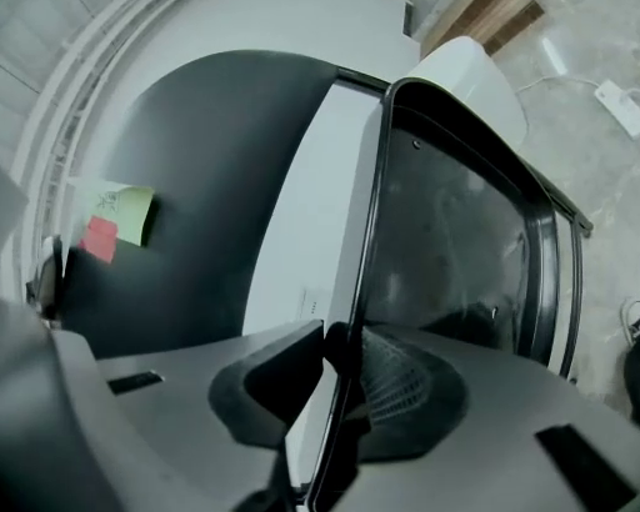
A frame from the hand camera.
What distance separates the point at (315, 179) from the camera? 39.6 inches
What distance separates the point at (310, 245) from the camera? 40.9 inches
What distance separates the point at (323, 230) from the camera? 40.9 inches
